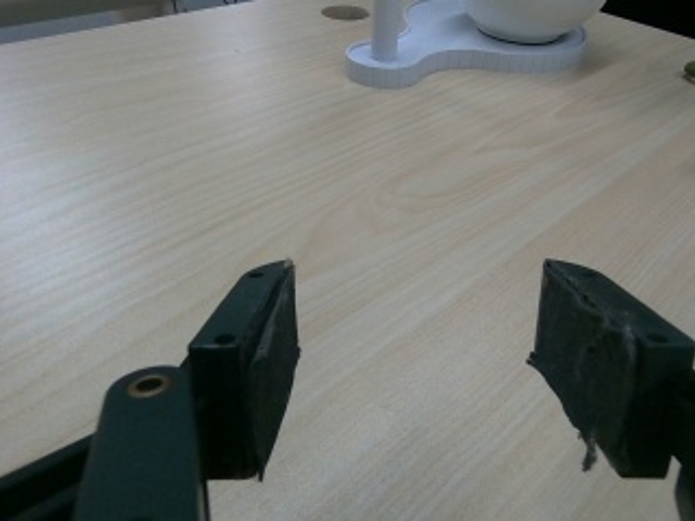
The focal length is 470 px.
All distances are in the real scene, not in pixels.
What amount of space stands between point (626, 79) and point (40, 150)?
0.427m

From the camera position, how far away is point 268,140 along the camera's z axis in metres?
0.290

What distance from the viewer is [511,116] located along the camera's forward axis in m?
0.322

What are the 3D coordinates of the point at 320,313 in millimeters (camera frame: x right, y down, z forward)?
(-10, 22, 192)

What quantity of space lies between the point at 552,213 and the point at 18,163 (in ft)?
0.945

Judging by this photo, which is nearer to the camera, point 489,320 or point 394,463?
point 394,463

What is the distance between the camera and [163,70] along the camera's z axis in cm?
36.1

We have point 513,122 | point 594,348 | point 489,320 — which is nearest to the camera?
point 594,348

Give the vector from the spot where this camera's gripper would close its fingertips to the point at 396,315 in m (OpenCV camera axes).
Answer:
(0.003, 0.015, 0.079)

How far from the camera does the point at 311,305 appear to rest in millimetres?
195

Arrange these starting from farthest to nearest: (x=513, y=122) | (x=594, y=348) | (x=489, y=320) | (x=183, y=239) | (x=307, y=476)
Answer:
(x=513, y=122) > (x=183, y=239) > (x=489, y=320) > (x=307, y=476) > (x=594, y=348)

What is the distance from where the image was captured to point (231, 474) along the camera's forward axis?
0.074 m

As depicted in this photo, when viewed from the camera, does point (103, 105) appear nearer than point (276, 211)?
No

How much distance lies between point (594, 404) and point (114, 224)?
219 millimetres

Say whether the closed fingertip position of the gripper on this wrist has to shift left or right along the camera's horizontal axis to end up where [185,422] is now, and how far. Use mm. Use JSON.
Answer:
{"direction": "left", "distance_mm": 38}

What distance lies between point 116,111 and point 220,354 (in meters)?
0.293

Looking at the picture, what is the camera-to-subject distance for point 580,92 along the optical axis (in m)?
0.355

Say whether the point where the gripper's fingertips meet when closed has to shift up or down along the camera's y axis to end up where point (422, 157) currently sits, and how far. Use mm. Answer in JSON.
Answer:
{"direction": "up", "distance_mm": 69}

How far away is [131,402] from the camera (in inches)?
2.57

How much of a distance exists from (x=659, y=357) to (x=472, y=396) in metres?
0.105

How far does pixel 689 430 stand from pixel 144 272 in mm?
198

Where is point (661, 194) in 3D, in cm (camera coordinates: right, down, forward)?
(18.1, -3.8, 25.9)

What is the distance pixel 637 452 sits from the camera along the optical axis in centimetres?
7.1

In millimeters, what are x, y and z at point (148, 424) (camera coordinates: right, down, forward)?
(-25, 21, 61)

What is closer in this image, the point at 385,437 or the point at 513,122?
the point at 385,437

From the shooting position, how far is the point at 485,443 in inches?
5.99

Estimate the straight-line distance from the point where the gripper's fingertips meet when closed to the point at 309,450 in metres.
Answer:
0.071
